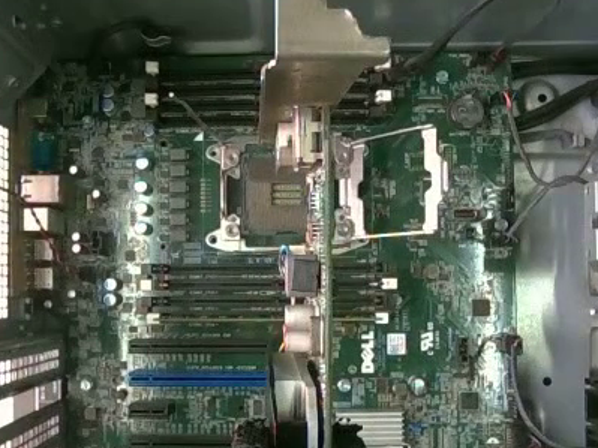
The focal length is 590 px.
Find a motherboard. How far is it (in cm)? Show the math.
Pixel: (188, 235)
Endpoints: (35, 285), (512, 280)
Size in the image = sqrt((512 - 35)^2 + (285 - 280)^2) = 477 px
True size ≈ 29.8 cm
Distance from the camera = focal length * true size / size in the image = 590 * 29.8 / 477 = 36.9 cm
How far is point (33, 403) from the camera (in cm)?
33.1
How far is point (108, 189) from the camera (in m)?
0.382
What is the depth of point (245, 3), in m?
0.320
